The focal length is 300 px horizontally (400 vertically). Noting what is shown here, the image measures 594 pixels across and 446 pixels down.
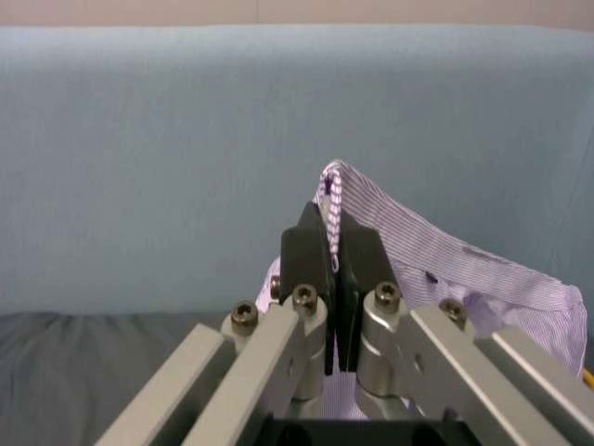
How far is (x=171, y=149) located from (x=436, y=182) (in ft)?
1.53

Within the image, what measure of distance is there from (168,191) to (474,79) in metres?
0.53

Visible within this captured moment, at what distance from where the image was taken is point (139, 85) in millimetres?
462

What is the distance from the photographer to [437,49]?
18.41 inches

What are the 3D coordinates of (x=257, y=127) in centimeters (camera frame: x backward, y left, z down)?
(-49.3, 6.1, -12.0)

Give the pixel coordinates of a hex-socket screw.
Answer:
(244, 317)

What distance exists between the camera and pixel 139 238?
0.55 metres

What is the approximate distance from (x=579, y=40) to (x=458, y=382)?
0.62 m

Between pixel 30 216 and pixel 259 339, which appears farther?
pixel 30 216

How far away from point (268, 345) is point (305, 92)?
0.44m

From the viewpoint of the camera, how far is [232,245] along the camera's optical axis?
1.841ft

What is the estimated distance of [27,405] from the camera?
39.5 centimetres

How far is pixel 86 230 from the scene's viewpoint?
0.54 metres

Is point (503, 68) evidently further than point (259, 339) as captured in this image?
Yes

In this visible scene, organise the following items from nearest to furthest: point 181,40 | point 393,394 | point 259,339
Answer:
point 259,339 < point 393,394 < point 181,40

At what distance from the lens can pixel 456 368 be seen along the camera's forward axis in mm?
65

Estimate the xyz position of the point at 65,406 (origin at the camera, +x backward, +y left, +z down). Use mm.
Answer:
(-396, 305, 181)

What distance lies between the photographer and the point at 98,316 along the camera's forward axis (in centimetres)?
58.2
